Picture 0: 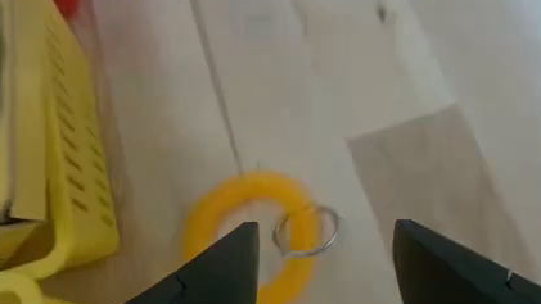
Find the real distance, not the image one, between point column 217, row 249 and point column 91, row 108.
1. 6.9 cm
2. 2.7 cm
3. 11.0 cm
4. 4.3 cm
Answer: 3.
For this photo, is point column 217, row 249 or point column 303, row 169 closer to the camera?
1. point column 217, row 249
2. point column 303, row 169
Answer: 1.
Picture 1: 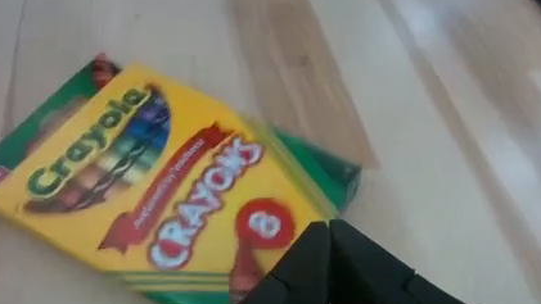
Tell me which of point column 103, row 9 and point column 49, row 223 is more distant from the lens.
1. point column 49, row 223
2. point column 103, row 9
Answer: 2.
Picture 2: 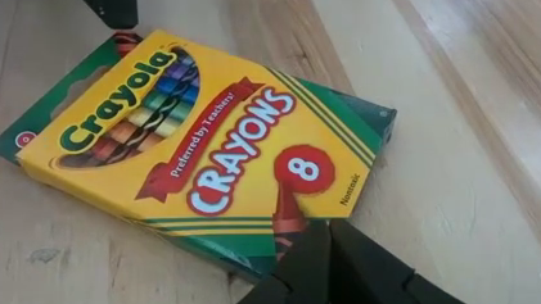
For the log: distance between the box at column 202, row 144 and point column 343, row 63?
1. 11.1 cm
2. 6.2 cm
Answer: 2.
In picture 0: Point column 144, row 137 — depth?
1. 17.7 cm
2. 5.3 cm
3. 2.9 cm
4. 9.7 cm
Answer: 1.
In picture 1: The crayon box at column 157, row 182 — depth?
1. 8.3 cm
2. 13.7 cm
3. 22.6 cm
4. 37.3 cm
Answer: 2.
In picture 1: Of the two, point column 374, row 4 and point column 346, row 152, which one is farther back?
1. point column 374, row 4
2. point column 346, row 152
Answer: 1.
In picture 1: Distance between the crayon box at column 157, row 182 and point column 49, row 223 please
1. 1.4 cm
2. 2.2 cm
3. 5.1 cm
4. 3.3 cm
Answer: 4.
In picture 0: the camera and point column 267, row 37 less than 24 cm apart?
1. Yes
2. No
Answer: 1.
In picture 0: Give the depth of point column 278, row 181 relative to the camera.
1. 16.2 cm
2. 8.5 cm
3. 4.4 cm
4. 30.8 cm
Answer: 1.
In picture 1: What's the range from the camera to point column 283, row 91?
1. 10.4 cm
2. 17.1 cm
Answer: 2.
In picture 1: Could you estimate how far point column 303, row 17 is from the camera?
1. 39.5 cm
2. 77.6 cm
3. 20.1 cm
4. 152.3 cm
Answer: 3.
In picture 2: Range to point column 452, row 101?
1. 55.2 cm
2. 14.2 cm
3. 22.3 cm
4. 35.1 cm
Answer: 2.
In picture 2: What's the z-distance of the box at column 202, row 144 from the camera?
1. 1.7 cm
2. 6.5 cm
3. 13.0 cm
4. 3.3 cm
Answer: 3.
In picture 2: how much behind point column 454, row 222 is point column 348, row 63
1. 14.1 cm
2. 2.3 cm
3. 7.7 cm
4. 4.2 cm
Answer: 4.
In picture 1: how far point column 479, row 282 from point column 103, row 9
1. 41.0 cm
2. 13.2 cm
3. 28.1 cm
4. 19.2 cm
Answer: 4.
